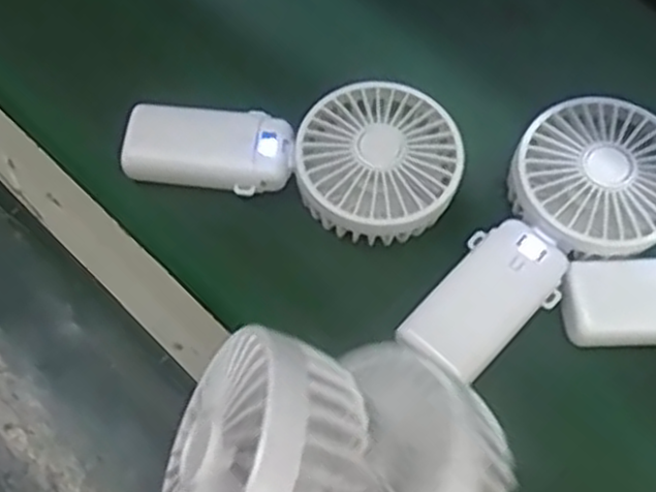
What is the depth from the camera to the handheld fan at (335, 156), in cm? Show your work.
Edges: (134, 107), (455, 195)
True size parallel to the image plane ≈ 18.8 cm
Apparent size = √((455 − 134)² + (195 − 107)²) = 333 px
Focal length ≈ 800 px
Distance from the camera = focal length × true size / apparent size = 800 × 18.8 / 333 = 45.2 cm
